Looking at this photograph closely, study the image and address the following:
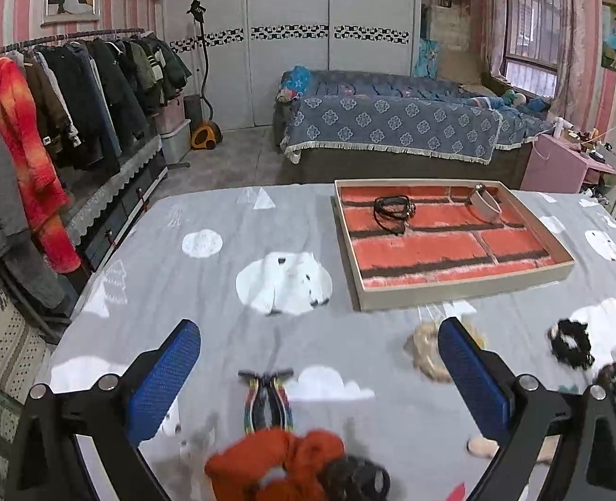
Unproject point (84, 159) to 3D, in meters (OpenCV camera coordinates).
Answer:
(-1.248, -0.489, 1.200)

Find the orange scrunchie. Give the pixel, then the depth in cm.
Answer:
[275,477], 15.4 cm

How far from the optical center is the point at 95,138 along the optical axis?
45.54 inches

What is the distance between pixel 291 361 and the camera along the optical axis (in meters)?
0.257

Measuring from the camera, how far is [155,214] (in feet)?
1.473

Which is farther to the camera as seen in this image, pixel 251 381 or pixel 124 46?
pixel 124 46

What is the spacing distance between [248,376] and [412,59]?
3.794 m

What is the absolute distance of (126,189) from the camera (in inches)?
66.83

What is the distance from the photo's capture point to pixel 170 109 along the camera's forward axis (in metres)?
2.283

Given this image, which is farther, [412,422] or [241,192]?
[241,192]

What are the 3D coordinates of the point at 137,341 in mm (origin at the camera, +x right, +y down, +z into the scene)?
(-183, 98, 262)

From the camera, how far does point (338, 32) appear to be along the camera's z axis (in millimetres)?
2630

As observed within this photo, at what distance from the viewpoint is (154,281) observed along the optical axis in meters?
0.329

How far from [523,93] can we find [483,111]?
171.0 cm

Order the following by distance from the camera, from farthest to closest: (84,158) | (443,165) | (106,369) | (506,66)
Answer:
(506,66), (443,165), (84,158), (106,369)

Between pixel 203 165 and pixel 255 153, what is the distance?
508mm

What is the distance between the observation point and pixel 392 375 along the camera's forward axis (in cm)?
24.0

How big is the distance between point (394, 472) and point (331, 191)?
0.428 m
